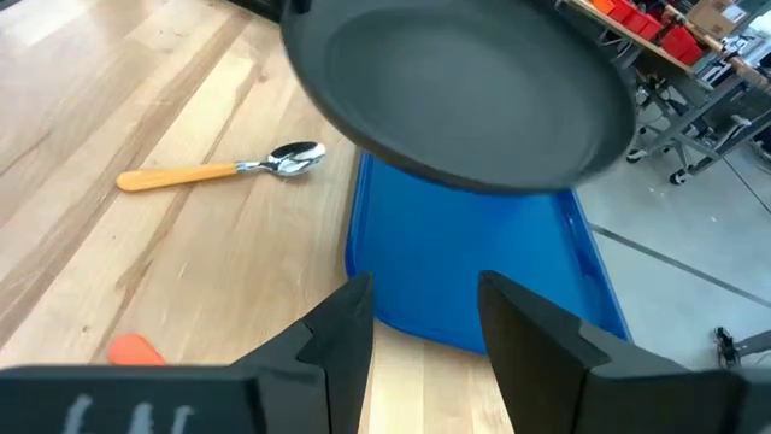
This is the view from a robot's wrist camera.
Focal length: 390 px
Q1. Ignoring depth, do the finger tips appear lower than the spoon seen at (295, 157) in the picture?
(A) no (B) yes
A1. B

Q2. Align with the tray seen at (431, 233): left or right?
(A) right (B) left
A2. A

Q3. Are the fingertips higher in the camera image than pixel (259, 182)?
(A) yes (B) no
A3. B

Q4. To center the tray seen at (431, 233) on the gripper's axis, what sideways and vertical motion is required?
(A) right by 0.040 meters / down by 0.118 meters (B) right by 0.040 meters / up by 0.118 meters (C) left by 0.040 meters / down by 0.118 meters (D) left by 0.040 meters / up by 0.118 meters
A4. A

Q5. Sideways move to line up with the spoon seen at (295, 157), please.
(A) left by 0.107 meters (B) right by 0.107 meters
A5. A

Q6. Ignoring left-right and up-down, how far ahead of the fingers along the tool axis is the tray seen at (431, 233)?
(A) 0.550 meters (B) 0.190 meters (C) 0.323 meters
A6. C

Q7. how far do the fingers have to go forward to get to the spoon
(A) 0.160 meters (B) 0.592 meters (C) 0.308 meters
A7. C

